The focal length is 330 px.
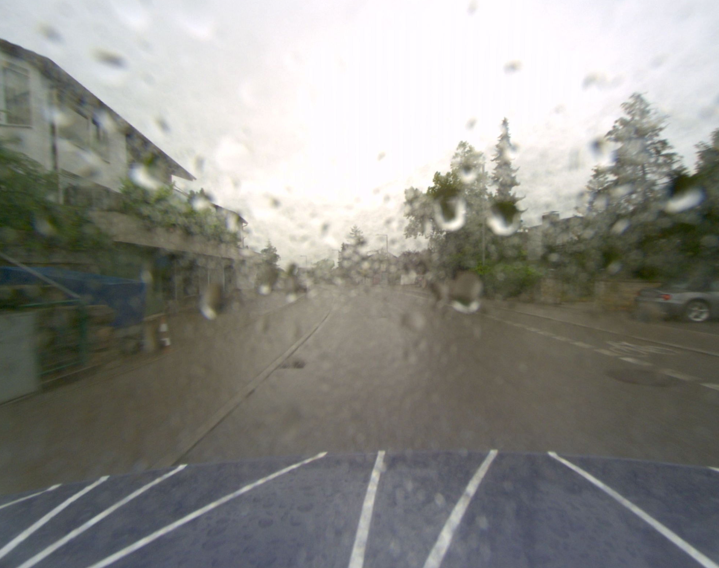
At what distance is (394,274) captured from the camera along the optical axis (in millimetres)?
50877

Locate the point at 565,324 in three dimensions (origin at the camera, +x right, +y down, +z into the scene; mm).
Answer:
(6266, 1220, 9593)

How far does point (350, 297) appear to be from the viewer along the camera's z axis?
1086 inches

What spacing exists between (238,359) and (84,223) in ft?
21.6

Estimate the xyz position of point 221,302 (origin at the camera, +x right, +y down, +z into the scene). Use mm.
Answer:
(-7649, 1055, 19323)

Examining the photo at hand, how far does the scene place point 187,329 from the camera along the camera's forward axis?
35.4ft

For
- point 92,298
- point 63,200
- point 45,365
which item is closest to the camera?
point 45,365

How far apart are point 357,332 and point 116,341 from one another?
6005 mm

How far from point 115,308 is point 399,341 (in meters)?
6.27

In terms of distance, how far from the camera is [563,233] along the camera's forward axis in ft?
81.8

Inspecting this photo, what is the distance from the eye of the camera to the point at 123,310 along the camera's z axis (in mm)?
7100

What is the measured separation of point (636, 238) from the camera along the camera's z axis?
11.1m

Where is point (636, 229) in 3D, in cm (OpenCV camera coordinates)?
(1000, -195, 1119)

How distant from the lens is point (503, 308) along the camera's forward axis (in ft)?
47.6

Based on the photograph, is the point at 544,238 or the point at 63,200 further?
the point at 544,238

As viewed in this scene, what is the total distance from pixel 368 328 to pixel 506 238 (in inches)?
572

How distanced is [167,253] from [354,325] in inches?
379

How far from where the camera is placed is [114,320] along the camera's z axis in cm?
661

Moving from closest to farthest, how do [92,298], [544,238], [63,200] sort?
[92,298], [63,200], [544,238]

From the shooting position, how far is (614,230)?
1173cm

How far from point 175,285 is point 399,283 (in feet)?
114

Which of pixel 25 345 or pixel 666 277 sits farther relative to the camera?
pixel 666 277

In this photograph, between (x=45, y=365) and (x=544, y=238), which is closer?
(x=45, y=365)
